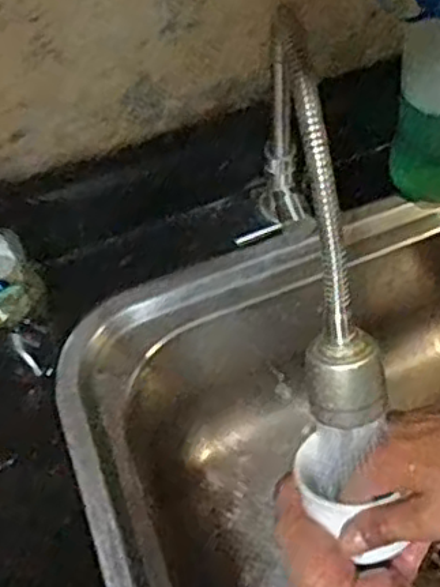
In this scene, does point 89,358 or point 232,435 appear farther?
point 232,435

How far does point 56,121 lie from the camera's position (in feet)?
1.995

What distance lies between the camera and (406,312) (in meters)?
0.865

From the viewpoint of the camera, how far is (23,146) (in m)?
0.615

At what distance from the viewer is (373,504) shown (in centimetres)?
51.4

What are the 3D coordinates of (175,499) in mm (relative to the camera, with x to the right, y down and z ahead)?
(-39, 184, 744)

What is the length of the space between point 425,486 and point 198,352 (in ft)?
1.080

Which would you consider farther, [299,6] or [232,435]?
[232,435]

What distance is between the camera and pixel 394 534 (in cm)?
49.7

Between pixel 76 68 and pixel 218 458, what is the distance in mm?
392

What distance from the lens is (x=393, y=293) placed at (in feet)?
2.831

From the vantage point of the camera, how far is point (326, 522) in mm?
541

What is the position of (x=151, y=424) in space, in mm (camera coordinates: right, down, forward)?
(-62, 120, 762)

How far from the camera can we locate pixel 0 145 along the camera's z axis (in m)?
0.608

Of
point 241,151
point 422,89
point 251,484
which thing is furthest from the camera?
point 251,484

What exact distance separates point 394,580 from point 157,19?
0.422 meters

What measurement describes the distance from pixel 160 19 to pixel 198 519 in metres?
0.441

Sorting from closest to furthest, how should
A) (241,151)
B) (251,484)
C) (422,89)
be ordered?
(422,89)
(241,151)
(251,484)

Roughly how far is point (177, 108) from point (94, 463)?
0.283 m

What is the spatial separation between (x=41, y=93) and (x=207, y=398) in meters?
0.342

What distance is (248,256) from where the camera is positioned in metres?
0.686

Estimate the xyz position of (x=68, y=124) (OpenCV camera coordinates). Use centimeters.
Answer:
(-11.6, -13.2, 61.3)
